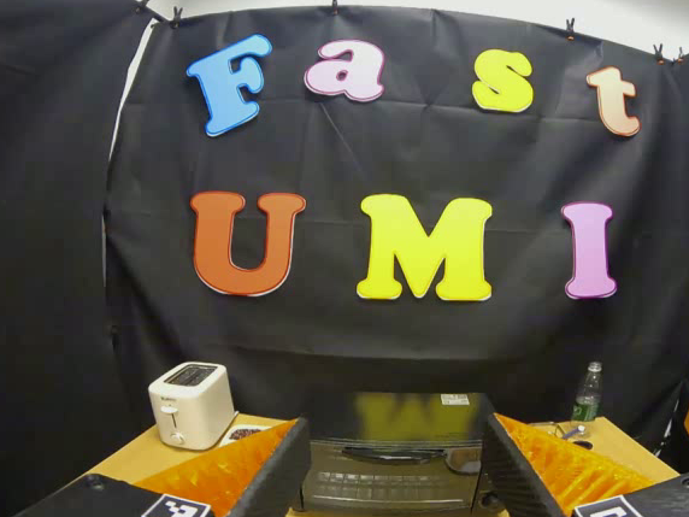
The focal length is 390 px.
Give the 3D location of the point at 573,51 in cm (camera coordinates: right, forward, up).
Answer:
(65.1, 83.8, 71.6)

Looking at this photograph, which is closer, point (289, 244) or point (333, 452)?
point (333, 452)

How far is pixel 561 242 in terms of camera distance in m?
0.834

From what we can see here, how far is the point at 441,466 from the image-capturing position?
412 mm

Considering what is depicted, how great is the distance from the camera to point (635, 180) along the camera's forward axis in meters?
0.770

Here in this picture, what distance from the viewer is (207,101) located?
3.039 ft

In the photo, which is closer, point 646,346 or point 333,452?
point 333,452

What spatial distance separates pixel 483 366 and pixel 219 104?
1.019 meters

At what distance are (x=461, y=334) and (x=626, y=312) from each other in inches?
17.93

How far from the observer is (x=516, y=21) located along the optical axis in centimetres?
86.8

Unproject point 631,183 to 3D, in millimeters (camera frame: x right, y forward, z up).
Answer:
(732, 774, 226)

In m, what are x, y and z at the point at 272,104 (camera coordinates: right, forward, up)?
(-0.202, 0.933, 0.457)

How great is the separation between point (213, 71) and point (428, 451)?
3.644 ft

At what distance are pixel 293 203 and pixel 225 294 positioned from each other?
0.986 ft

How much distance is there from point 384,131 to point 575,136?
0.503 metres

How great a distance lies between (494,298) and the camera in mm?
850

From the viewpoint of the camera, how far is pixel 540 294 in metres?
0.833

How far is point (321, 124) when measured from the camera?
0.930 meters

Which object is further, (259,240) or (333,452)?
(259,240)

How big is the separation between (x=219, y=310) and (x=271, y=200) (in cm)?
32.8

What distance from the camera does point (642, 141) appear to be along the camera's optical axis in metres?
0.764
